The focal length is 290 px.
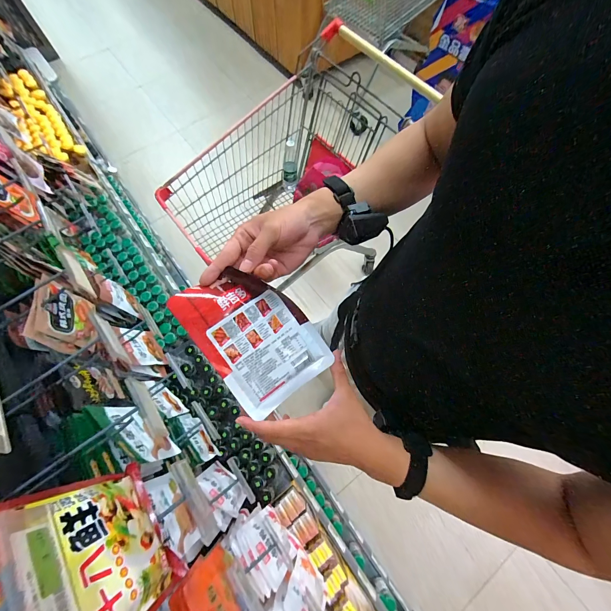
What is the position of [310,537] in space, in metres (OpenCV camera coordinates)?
(0.012, 0.613, 0.764)

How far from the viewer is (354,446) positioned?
34.5 centimetres

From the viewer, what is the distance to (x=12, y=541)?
0.175m

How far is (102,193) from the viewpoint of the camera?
115.9cm

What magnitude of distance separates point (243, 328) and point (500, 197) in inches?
14.62

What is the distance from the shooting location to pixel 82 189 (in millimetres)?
1058

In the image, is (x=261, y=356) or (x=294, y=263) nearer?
(x=261, y=356)

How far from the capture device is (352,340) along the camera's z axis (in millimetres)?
472

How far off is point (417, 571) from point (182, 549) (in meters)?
1.158

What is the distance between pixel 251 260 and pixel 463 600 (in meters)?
1.509

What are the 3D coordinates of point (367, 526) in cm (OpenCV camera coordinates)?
(27.0, 96.2, 125.8)

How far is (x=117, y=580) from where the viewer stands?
0.879 ft

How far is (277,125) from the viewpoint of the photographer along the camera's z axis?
102.7 cm

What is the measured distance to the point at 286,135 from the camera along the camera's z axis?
42.23 inches

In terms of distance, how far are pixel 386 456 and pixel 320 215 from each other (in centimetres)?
31.0

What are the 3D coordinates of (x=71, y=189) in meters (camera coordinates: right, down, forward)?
(-0.807, -0.400, 0.996)

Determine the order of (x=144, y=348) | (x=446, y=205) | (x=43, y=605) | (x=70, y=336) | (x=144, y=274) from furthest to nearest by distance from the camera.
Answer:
(x=144, y=274) > (x=144, y=348) > (x=70, y=336) > (x=446, y=205) > (x=43, y=605)

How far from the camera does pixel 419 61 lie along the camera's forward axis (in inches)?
70.92

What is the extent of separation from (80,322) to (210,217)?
0.642 m

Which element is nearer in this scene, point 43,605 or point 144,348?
point 43,605

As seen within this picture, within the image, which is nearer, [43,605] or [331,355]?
[43,605]

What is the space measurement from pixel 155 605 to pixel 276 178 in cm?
121.9

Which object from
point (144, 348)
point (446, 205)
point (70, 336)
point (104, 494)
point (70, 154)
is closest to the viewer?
point (104, 494)
